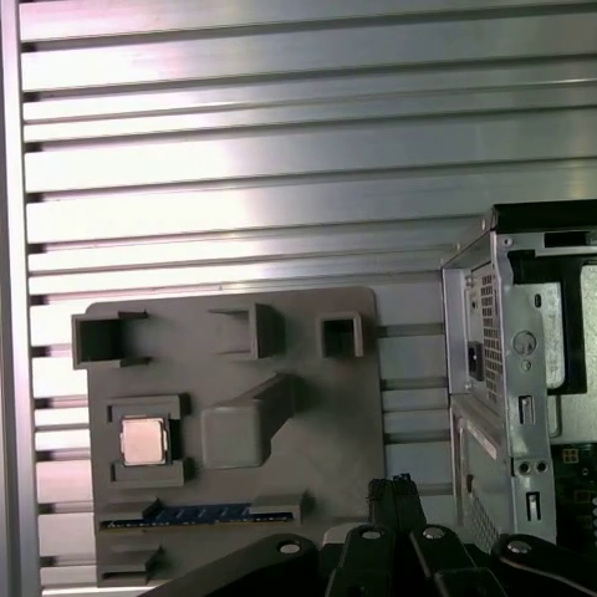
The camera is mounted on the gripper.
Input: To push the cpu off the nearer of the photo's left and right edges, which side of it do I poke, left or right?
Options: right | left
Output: right
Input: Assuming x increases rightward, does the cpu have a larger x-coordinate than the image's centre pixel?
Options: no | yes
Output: no
